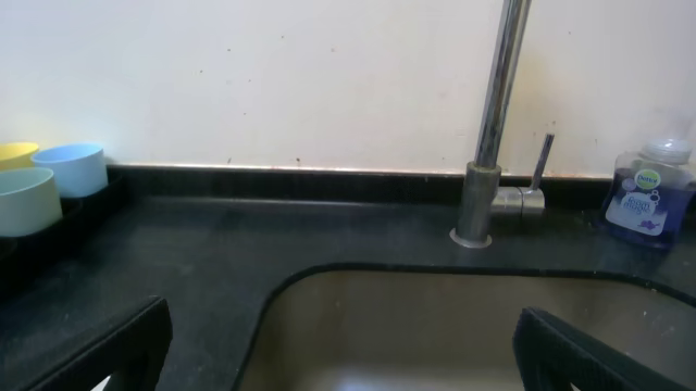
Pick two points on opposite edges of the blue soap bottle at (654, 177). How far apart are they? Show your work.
Actual size ~ 12.3 cm
Opposite edges: (635, 243), (666, 140)
Size in the image = sqrt((666 - 635)**2 + (243 - 140)**2) = 108 px
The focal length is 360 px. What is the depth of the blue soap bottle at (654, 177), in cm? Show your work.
Depth = focal length * actual size / size in the image = 360 * 12.3 / 108 = 41.0 cm
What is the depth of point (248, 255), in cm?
39.7
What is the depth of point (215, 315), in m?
0.318
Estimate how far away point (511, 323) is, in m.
0.390
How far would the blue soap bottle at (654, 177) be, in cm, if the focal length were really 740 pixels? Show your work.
Depth = focal length * actual size / size in the image = 740 * 12.3 / 108 = 84.3 cm
